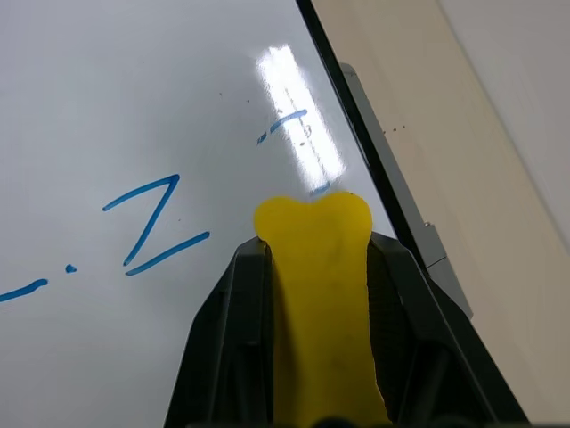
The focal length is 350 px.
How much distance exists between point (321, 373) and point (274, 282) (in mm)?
24

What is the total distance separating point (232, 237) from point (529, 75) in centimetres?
33.1

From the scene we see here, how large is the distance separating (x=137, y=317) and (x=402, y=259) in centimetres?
8.7

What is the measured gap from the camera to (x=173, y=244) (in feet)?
0.388

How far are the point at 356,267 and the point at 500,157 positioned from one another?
1.038ft

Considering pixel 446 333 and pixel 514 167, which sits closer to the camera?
pixel 446 333

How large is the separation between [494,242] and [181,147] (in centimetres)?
30.7

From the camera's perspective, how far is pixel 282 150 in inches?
4.70

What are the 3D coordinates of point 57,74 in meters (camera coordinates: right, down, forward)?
(-0.083, -0.052, 0.128)

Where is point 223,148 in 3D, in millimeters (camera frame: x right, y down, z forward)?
(-20, -23, 121)

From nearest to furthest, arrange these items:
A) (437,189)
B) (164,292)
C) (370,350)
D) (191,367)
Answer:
(191,367) < (370,350) < (164,292) < (437,189)

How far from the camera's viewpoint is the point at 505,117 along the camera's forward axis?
1.096 feet

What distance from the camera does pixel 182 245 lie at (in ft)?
0.387

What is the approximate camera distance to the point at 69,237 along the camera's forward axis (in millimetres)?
121

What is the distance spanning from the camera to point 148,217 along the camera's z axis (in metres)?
0.120

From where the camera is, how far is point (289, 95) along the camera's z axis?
0.398 ft

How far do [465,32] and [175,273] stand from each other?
36.7cm

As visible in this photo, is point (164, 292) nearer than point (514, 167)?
Yes

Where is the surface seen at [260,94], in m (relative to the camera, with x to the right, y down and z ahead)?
(-0.007, -0.042, 0.122)

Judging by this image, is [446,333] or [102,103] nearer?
[446,333]

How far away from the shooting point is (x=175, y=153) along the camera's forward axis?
0.122m

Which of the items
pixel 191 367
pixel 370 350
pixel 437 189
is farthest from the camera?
pixel 437 189

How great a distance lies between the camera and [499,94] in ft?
1.098
